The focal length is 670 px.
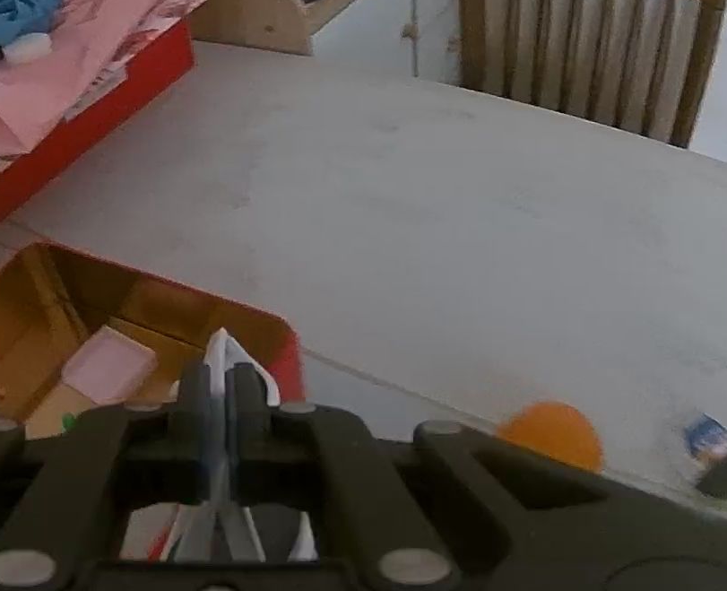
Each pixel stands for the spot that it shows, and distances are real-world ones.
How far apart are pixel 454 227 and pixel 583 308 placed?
0.350 ft

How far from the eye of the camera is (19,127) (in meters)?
0.34

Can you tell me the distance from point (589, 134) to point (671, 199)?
3.78 inches

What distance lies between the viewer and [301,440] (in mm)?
99

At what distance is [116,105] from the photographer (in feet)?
1.78

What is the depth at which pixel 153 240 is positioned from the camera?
45.1cm

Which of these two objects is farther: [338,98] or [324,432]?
[338,98]

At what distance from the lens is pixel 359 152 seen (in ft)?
1.69

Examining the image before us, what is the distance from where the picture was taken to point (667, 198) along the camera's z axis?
0.47 m

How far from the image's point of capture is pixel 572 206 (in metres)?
0.46

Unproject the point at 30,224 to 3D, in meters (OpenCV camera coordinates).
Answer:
(-0.253, -0.052, 0.464)

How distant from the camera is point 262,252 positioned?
0.44 meters

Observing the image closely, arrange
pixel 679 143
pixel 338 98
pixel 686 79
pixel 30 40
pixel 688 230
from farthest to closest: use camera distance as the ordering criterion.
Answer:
pixel 679 143 → pixel 686 79 → pixel 338 98 → pixel 688 230 → pixel 30 40

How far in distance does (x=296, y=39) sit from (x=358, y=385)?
1.334 feet

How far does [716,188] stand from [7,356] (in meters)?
0.52

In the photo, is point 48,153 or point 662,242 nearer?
point 662,242

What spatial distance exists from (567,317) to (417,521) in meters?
0.35

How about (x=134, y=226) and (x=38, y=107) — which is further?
(x=134, y=226)

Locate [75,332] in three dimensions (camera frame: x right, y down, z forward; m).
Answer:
(-0.180, 0.026, 0.393)

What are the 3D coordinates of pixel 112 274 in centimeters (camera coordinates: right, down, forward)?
(-13.9, -1.0, 35.2)

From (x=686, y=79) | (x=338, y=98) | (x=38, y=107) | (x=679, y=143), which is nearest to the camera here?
(x=38, y=107)

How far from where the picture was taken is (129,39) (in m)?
0.44

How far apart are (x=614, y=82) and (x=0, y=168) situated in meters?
1.00
